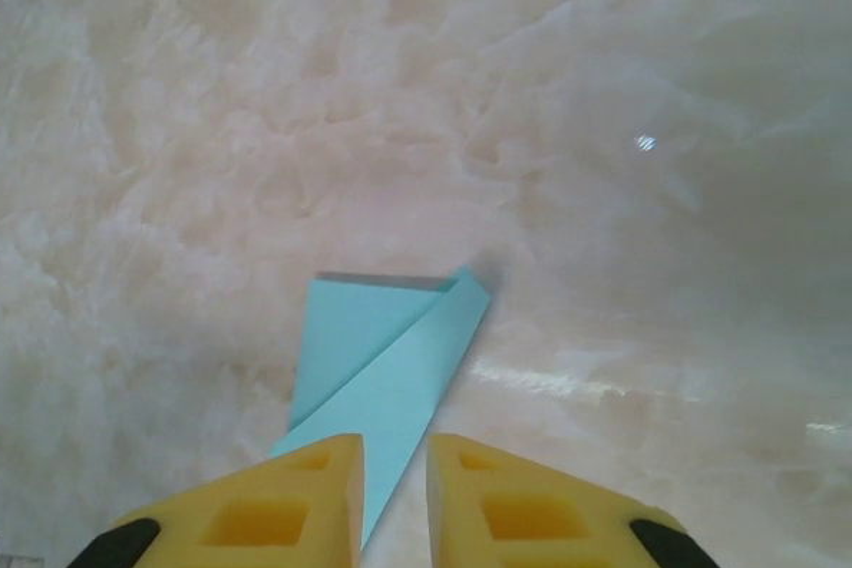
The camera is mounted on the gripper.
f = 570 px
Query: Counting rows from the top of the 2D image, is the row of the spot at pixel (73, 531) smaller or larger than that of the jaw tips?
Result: larger
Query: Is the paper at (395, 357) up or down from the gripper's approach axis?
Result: down
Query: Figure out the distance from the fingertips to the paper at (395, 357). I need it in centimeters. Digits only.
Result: 12.1
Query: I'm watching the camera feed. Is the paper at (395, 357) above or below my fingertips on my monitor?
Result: above
